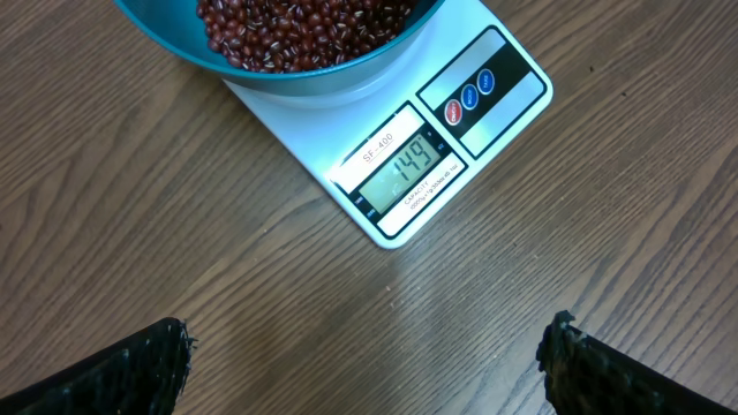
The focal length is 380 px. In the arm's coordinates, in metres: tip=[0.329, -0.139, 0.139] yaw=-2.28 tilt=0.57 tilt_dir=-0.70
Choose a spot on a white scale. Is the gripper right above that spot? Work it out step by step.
White scale: at (393, 140)
Where the gripper would land: (370, 287)
Error right in the picture ≈ 0.013 m
Error up in the picture ≈ 0.090 m
Picture right, in the arm's axes = (cos(yaw), sin(yaw)) = (cos(-2.28), sin(-2.28)) = (-0.651, -0.759)
Picture up, in the arm's axes = (-sin(yaw), cos(yaw)) = (0.759, -0.651)
Move = error right × picture right + error up × picture up = 0.013 × (-0.651, -0.759) + 0.090 × (0.759, -0.651) = (0.060, -0.068) m
Goal = tip + move = (0.329, -0.139) + (0.060, -0.068) = (0.389, -0.207) m
Distance to move = √(0.060² + (-0.068)²) = 0.091 m
Lined up (within 0.02 m)? 0.091 ≥ 0.02, so no
